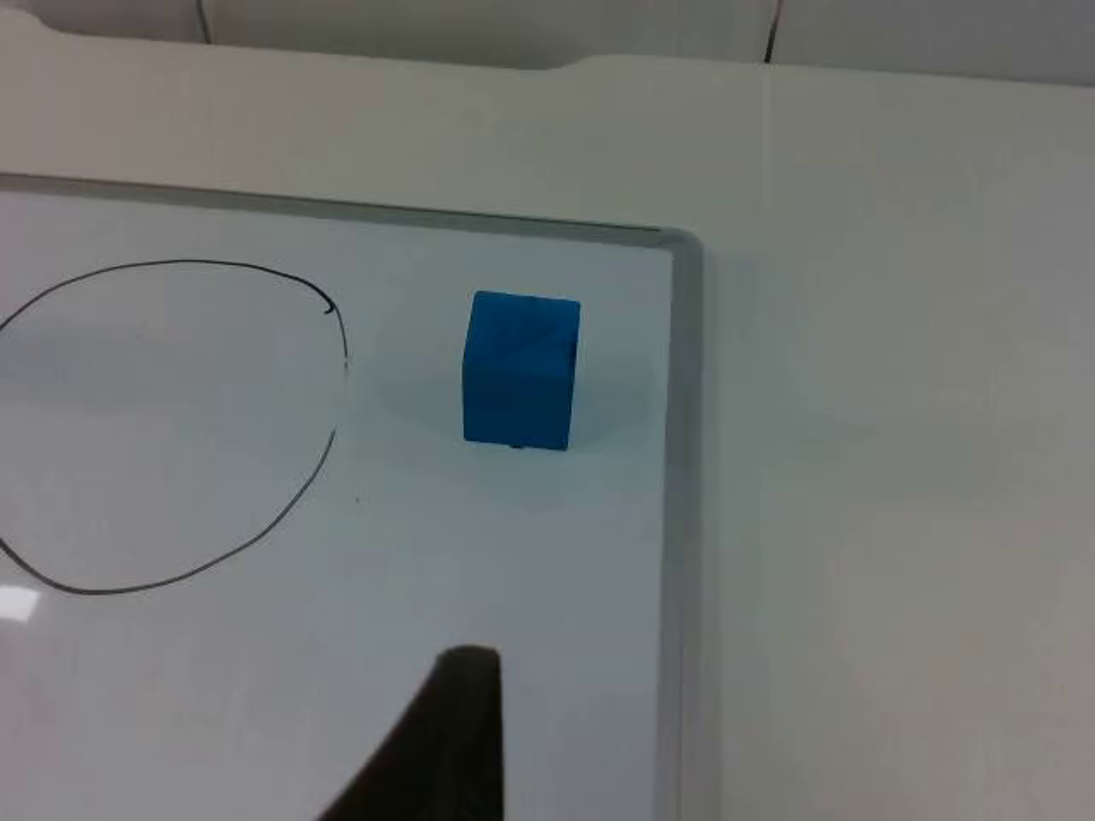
Question: Confirm or deny: the blue cube is wider than 0.038 metres.
Answer: yes

Question: What length does the blue cube have (meters)? No need to be exact. Leave out the unit.
Answer: 0.07

Question: how far is the whiteboard at (681, 515) from the blue cube at (522, 370) in real life
I need it in meters. No need to be exact. Leave out the unit.
Answer: 0.10

